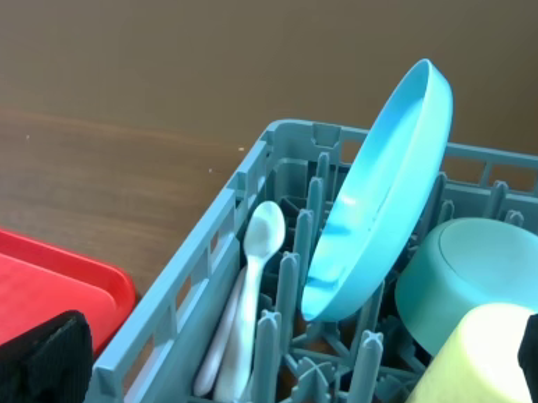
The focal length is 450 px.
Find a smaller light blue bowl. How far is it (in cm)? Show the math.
Pixel: (389, 221)
Endpoints: (324, 319), (441, 74)
Span in pixels = sqrt((441 - 324)^2 + (319 - 74)^2) = 272 px
Physical span ≈ 14.8 cm
Depth = focal length * physical span / span in pixels = 450 * 14.8 / 272 = 24.5 cm
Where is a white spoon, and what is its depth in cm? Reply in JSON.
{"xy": [265, 232], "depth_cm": 35.9}
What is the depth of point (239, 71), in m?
0.610
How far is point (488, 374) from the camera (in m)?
0.179
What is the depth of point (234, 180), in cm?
33.9
